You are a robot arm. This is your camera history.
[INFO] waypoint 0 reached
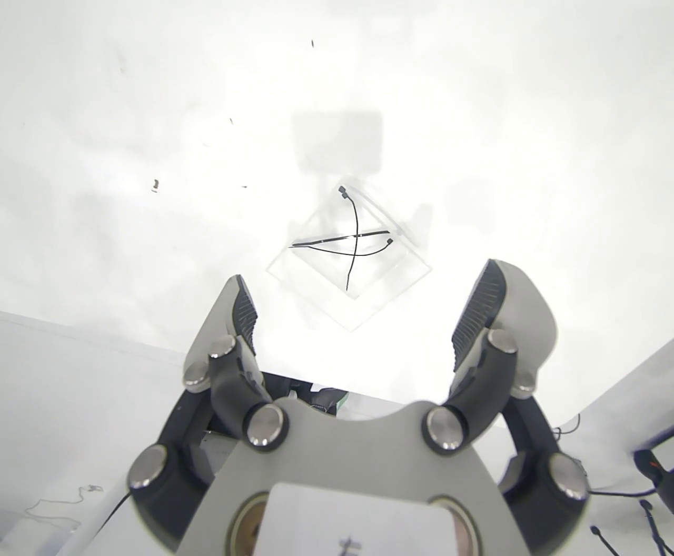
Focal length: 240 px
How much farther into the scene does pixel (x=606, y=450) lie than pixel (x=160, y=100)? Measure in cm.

124.3 centimeters

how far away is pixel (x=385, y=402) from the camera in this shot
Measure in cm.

137.0 centimeters

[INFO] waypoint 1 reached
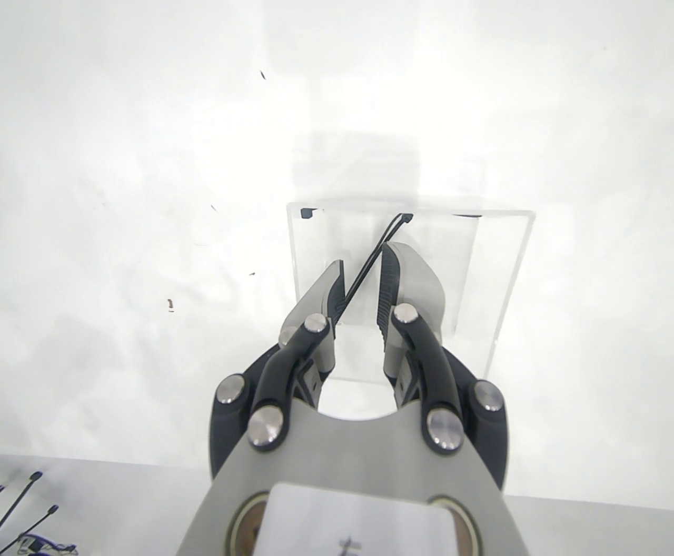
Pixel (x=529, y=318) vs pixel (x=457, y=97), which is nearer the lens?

pixel (x=457, y=97)

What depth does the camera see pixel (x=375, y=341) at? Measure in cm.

16.3 centimeters

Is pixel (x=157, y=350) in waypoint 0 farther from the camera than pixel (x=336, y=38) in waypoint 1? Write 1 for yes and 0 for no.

1

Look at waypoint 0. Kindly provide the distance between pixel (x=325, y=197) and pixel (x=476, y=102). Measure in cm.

12.5 centimeters

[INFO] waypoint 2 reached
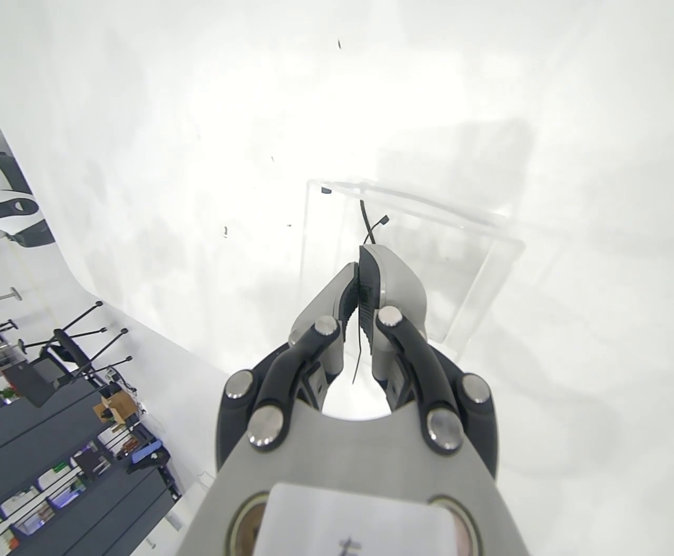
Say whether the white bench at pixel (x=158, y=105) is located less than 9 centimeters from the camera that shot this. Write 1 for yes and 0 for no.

0

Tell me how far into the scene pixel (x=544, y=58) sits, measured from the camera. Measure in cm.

9.0 centimeters

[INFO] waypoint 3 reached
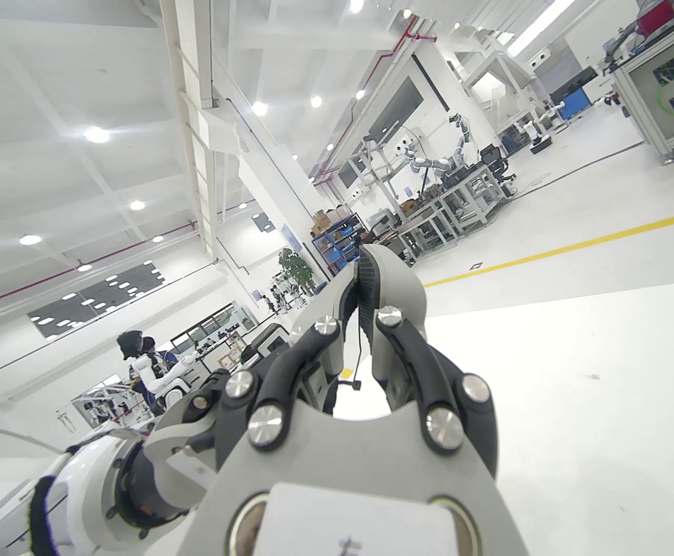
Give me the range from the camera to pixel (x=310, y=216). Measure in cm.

620.4 centimeters

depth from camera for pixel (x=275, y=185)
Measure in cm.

608.8 centimeters

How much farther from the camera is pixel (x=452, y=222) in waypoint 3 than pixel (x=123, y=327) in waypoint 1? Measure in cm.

382.5 centimeters

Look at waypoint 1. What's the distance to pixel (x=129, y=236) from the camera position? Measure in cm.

15.6 centimeters

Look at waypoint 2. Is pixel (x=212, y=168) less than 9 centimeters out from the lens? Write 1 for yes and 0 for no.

0

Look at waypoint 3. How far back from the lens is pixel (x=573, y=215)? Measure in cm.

230.7 centimeters

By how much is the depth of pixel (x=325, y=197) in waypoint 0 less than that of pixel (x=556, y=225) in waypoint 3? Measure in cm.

216.7 centimeters

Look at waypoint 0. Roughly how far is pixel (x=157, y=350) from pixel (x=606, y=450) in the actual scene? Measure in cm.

269.6 centimeters

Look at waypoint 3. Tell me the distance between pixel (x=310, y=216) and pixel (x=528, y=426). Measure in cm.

623.5 centimeters

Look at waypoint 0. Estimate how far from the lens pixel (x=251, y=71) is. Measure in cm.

15.8 centimeters

